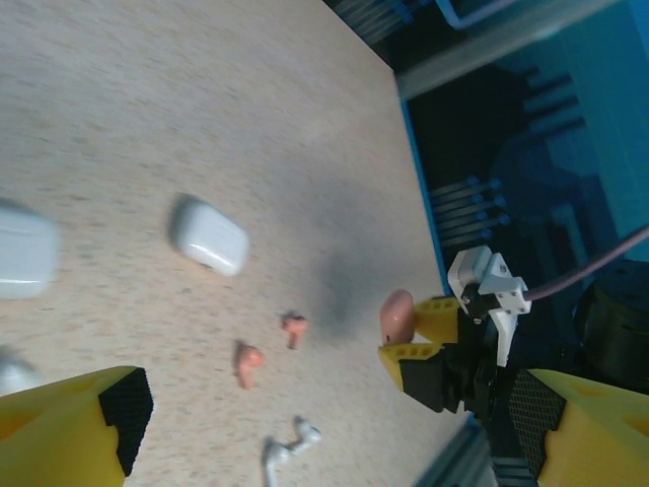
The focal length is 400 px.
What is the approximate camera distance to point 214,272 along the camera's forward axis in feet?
1.010

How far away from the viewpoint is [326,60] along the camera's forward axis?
0.574 metres

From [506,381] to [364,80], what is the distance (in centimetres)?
55.0

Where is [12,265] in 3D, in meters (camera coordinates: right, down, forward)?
(-0.148, 0.011, 0.185)

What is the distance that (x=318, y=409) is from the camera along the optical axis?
1.212 feet

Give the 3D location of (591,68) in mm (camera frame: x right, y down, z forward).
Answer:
(477, -311, 697)

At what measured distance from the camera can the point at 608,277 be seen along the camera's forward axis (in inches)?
10.08

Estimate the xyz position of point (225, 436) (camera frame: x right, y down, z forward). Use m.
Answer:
(-0.070, 0.137, 0.278)

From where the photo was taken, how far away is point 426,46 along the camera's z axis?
0.780m

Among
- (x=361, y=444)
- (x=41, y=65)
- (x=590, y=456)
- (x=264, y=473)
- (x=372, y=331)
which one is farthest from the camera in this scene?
(x=372, y=331)

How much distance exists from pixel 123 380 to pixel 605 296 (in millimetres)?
269

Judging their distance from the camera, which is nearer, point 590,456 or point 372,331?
point 590,456

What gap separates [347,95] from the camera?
605 millimetres

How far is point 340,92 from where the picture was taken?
23.10 inches

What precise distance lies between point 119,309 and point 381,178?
1.558 ft

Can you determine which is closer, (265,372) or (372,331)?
(265,372)

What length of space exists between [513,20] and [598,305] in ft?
2.302

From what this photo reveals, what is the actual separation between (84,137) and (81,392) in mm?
223

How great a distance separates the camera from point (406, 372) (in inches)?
12.83

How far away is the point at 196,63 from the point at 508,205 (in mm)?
633

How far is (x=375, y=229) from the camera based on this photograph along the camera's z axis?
569 millimetres

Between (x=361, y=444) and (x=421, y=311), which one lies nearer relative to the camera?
(x=421, y=311)

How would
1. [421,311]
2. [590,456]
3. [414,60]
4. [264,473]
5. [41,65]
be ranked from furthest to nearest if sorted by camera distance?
[414,60] → [421,311] → [264,473] → [41,65] → [590,456]
